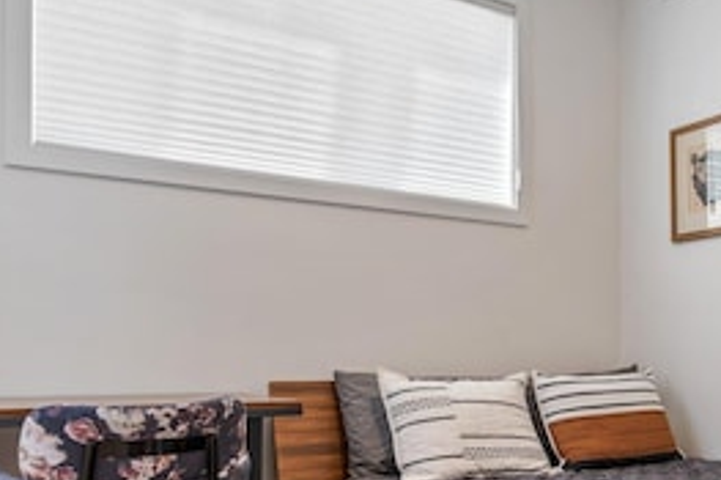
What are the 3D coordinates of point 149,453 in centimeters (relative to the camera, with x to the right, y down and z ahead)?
(-47, 50, 201)

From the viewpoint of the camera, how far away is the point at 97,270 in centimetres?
288

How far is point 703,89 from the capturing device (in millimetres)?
3374

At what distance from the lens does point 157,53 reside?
3.08 m

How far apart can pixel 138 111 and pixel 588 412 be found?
1883 millimetres

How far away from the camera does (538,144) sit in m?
3.67

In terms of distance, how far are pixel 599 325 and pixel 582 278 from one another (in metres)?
0.24

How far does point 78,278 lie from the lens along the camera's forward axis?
9.35 ft

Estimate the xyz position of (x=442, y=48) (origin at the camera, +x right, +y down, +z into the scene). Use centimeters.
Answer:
(36, -79, 355)

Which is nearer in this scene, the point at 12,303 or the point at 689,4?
the point at 12,303

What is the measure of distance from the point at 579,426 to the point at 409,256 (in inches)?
37.8

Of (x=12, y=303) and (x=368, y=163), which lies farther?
(x=368, y=163)

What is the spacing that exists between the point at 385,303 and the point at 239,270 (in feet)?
1.86

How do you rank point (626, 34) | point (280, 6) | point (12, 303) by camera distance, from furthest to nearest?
point (626, 34), point (280, 6), point (12, 303)

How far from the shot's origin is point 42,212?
2846 mm

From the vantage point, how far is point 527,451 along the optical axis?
9.28 feet

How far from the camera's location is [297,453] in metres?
2.95

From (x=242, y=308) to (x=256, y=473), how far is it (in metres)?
0.61

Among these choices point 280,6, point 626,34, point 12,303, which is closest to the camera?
point 12,303

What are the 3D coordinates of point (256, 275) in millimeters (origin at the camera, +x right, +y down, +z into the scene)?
(-345, 138, 3080)

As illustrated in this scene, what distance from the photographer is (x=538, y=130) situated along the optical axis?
145 inches

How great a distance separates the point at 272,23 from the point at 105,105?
0.67 m
